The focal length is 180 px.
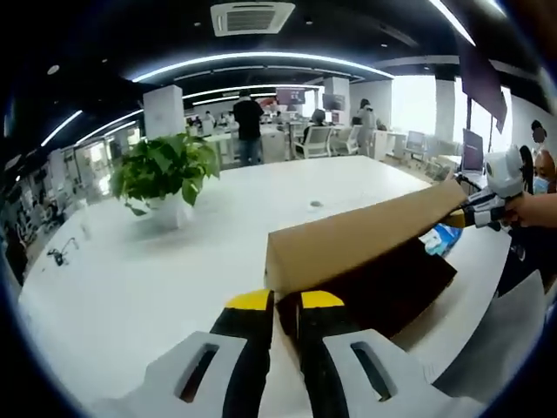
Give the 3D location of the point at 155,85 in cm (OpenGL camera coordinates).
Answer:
(-376.1, 350.8, -341.1)

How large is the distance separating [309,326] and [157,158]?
1.510ft

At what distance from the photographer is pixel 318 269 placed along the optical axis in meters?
0.112

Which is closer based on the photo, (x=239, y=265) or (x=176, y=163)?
(x=239, y=265)

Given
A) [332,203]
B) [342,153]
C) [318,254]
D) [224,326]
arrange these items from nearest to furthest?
1. [224,326]
2. [318,254]
3. [332,203]
4. [342,153]

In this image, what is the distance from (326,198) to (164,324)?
620mm

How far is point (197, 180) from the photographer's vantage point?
481 millimetres

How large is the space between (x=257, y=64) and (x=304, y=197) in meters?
5.154

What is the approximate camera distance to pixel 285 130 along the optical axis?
138.21 inches

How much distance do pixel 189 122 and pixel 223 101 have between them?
1.422m

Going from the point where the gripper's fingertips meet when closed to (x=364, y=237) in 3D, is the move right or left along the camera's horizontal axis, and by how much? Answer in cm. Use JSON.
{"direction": "right", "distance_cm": 6.2}

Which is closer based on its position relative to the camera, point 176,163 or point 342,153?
point 176,163

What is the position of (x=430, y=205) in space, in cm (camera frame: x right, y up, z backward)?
(15.6, 0.2, -15.3)

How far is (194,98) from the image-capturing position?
16.516 feet

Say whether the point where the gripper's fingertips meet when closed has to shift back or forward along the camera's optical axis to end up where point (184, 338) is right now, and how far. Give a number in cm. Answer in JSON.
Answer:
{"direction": "forward", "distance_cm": 9.4}

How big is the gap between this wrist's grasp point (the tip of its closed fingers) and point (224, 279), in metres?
0.277

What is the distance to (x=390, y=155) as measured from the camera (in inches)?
167.85

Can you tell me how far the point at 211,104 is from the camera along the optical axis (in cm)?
540.7

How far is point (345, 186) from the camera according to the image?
2.457 feet

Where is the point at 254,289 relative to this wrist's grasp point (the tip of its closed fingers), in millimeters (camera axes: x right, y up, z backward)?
(-57, -108, -203)

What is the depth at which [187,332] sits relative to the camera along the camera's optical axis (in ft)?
0.756

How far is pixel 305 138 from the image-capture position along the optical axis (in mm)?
2596

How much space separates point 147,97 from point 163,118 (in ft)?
3.060

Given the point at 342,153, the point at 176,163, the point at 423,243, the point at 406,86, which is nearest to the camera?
the point at 423,243

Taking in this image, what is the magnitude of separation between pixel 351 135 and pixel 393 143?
214.3 centimetres

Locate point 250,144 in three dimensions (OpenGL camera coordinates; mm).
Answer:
(-546, 977, -2695)

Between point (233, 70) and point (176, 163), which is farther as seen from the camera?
point (233, 70)
